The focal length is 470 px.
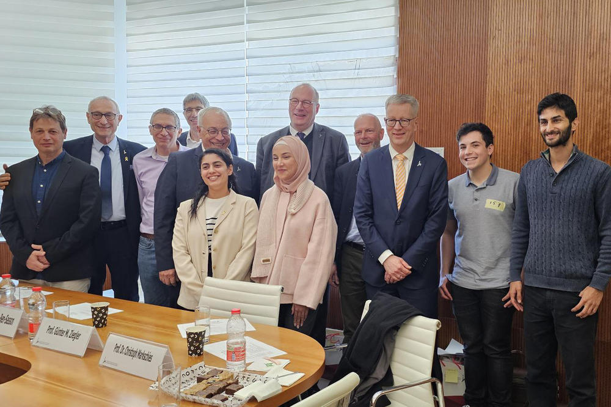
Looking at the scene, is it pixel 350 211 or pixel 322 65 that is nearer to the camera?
pixel 350 211

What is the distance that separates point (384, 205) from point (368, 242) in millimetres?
264

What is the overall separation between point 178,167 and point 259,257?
3.18ft

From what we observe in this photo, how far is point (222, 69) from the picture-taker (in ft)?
16.2

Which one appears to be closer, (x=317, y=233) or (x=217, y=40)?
(x=317, y=233)

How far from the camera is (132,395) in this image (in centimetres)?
165

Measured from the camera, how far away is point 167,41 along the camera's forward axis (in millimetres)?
5137

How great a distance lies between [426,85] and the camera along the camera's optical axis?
384cm

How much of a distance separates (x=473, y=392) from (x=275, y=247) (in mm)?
1634

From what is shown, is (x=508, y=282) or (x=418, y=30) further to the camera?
(x=418, y=30)

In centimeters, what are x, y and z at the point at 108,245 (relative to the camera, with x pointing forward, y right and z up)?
(378, -157, -34)

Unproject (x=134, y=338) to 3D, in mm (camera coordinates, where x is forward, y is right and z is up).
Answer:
(1856, -670, -529)

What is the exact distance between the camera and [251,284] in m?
2.73

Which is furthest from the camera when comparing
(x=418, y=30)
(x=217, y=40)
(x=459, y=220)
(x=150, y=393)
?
(x=217, y=40)

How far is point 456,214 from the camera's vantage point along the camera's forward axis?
10.6 ft

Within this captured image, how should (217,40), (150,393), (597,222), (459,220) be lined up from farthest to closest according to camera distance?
(217,40), (459,220), (597,222), (150,393)

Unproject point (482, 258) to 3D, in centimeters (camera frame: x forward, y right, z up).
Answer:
(309, 115, -36)

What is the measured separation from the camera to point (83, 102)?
5.11 m

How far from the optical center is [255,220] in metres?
3.08

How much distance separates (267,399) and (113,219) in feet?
8.73

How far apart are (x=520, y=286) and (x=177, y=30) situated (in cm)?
419

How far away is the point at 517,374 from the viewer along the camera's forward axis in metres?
3.33

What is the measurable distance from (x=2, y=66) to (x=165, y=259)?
3175 millimetres
